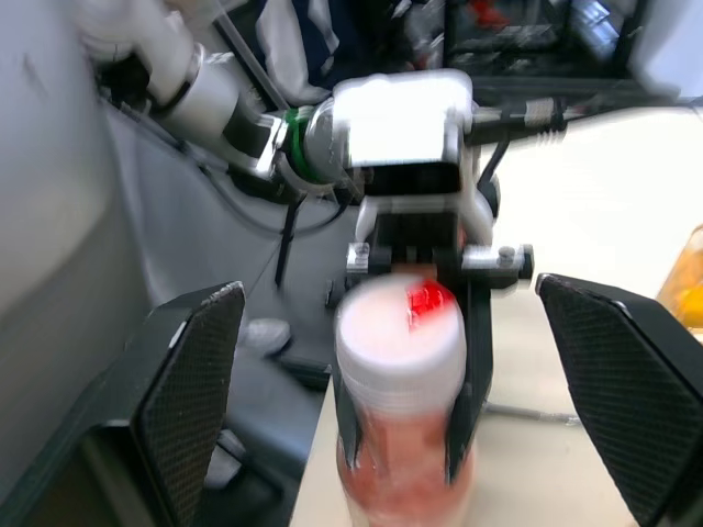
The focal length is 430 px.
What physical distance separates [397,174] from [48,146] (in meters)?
0.196

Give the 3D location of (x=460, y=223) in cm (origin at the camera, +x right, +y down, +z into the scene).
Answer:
(4.9, -1.6, 19.4)

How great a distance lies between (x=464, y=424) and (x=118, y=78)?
11.71 inches

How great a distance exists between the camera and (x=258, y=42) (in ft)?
2.969

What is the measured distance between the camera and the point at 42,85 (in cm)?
22.6

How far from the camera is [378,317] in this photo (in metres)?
0.136

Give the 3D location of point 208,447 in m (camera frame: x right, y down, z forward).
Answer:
(-0.025, 0.033, 0.075)

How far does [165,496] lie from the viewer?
62 mm

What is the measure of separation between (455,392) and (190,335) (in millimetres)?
94

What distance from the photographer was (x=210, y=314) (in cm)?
8.3

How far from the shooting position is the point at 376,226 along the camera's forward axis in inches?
7.74

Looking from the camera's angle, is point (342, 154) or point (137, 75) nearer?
point (342, 154)

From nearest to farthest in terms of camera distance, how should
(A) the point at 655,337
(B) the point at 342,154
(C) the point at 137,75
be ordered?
(A) the point at 655,337 < (B) the point at 342,154 < (C) the point at 137,75

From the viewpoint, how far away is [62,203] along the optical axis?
9.62 inches

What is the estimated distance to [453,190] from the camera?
6.99 inches

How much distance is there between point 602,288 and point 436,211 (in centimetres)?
10.9

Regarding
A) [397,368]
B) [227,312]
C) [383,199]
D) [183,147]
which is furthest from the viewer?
[183,147]

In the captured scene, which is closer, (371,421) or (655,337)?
(655,337)

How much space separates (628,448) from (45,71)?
29.3cm

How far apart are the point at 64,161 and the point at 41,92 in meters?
0.037

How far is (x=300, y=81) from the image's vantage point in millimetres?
922

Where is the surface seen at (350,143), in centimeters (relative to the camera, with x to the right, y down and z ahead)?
(0.0, -4.3, 16.1)

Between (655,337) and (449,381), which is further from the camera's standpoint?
(449,381)
